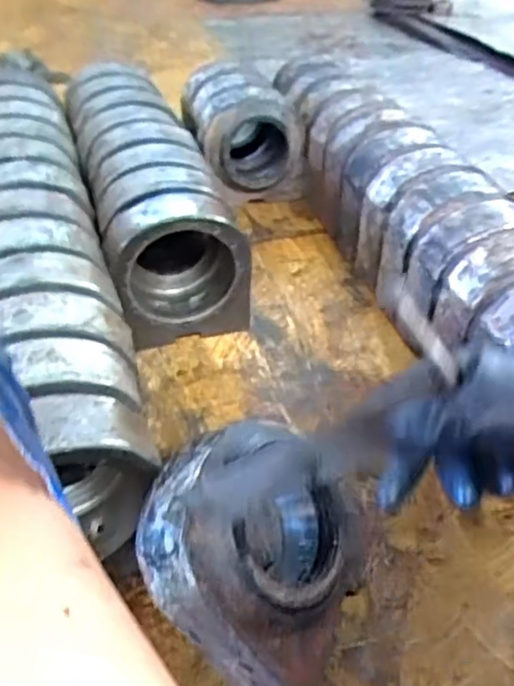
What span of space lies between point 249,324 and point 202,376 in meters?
0.172

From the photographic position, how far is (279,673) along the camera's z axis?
0.587m

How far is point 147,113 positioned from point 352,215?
0.468 m

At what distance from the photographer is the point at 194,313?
1117mm

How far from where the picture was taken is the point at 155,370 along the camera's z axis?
1.075 m

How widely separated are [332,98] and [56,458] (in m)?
1.159

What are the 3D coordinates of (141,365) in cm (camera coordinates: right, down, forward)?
(-19.5, 3.9, 108.6)

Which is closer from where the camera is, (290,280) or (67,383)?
(67,383)

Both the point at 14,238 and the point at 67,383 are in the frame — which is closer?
the point at 67,383

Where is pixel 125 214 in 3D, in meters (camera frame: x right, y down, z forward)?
(-0.210, -0.205, 1.039)

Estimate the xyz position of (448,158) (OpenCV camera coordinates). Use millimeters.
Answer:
(352, -339, 1190)

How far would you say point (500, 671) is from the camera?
0.683 meters

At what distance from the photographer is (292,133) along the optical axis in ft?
4.879

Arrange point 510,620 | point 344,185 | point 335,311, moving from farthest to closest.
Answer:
1. point 344,185
2. point 335,311
3. point 510,620

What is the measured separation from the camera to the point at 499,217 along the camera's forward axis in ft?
3.326

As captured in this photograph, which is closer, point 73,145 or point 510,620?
point 510,620

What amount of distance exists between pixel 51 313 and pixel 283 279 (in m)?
0.622

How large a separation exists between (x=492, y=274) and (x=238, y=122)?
2.478ft

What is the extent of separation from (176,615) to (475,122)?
2.073 metres

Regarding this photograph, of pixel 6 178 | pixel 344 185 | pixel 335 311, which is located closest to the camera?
pixel 6 178

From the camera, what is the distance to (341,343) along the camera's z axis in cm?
114.5

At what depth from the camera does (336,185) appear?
4.698 ft

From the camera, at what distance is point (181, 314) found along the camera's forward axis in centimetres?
111.4
